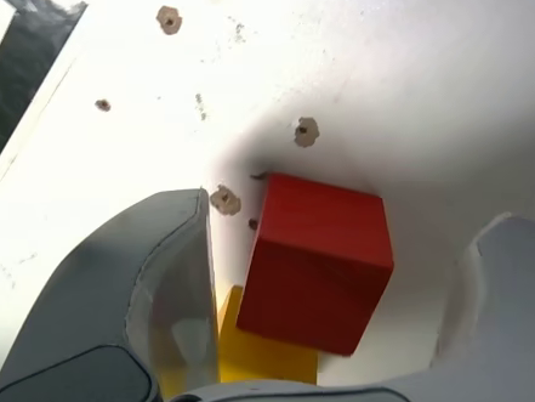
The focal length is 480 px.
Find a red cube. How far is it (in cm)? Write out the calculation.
Location: (320, 266)
Edge pixels: (254, 251), (387, 282)
Size in the image = sqrt((387 - 254)**2 + (282 - 251)**2) = 137 px
Actual size ~ 3.7 cm
Depth = focal length * actual size / size in the image = 480 * 3.7 / 137 = 13.0 cm
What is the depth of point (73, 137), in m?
0.18
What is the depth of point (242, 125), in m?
0.16
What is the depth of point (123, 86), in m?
0.16
